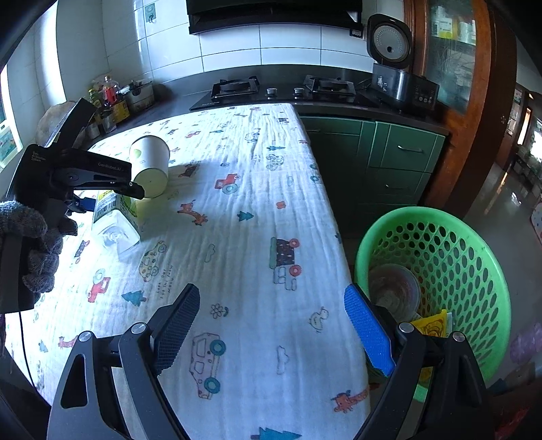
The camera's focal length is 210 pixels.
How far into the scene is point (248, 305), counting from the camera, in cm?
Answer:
Point (248, 305) has a depth from the camera of 15.9 centimetres.
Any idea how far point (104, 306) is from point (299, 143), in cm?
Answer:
Straight-line distance, point (104, 306) to point (299, 143): 37.7 centimetres.
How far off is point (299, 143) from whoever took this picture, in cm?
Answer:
Point (299, 143) lies at roughly 34.8 centimetres from the camera.
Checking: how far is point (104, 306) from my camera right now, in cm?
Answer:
The range from the camera to point (104, 306) is 15.3 centimetres.
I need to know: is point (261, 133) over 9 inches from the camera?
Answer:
yep
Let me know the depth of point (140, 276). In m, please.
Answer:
The camera is separated from point (140, 276) by 0.178 metres.
